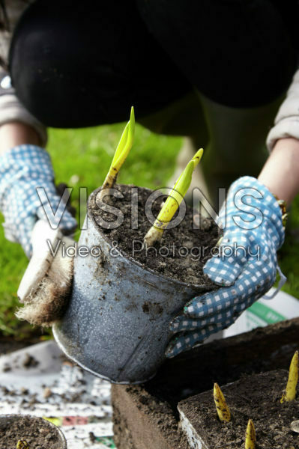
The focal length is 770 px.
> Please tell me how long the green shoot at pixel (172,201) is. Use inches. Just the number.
4.4
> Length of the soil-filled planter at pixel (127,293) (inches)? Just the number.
7.8
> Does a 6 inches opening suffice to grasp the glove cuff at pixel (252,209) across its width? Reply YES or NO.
YES.
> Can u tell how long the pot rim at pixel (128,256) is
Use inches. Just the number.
6.0
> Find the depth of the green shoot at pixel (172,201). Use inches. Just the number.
30.8
